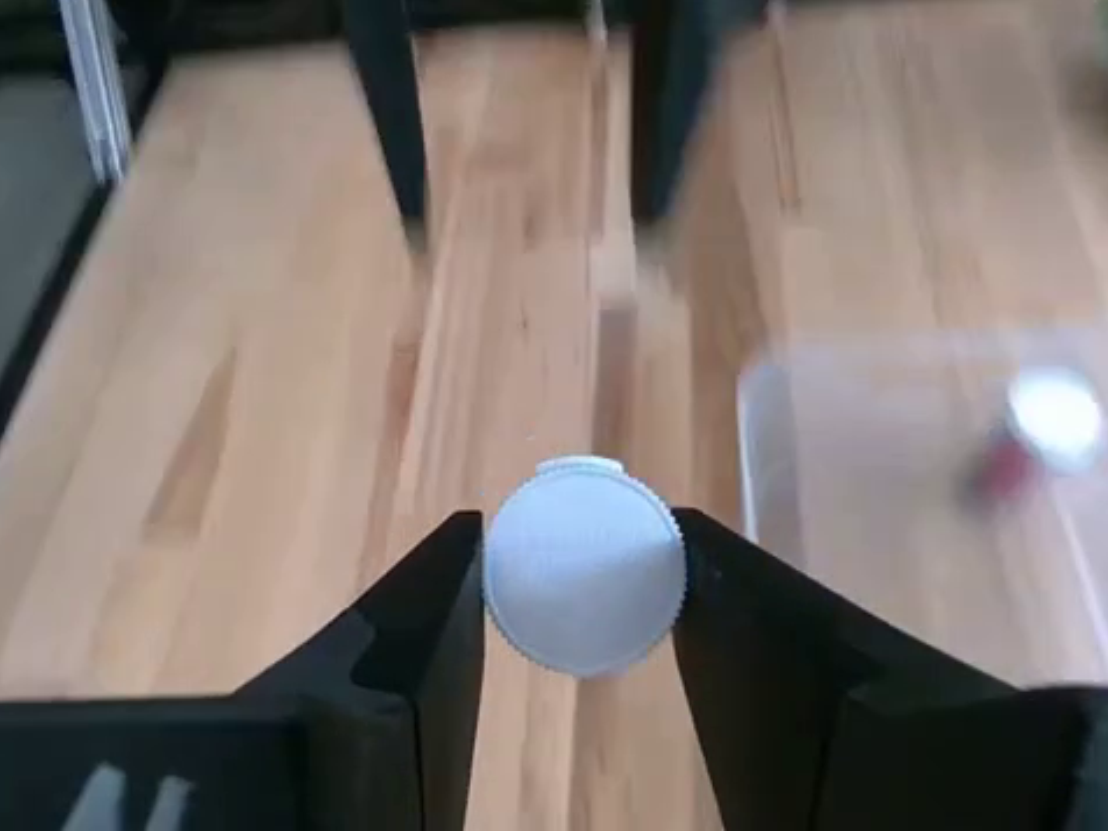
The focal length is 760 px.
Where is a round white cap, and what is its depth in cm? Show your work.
Position in the image: (1060, 424)
Edges: (1057, 368), (1057, 471)
Size in pixels = 471 − 368 = 103 px
Actual size ≈ 3.4 cm
Depth = focal length × actual size ÷ size in pixels = 760 × 3.4 ÷ 103 = 25.1 cm
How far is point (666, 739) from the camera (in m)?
0.274
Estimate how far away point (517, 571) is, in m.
0.092
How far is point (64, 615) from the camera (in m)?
0.340
